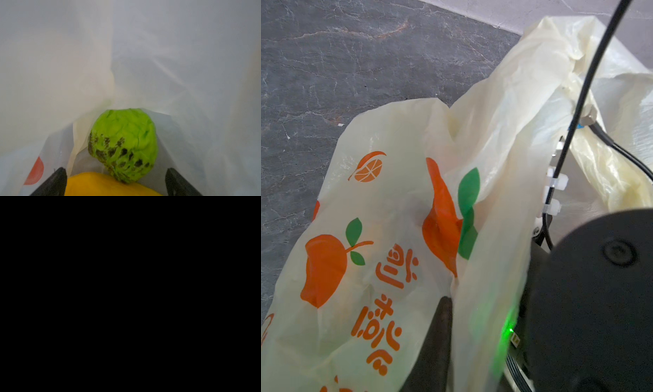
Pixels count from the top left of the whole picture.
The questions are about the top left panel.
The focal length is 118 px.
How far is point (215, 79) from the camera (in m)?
0.164
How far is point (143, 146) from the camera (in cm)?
11.2
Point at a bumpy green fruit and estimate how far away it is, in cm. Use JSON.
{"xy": [125, 142], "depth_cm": 11.1}
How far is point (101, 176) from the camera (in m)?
0.129
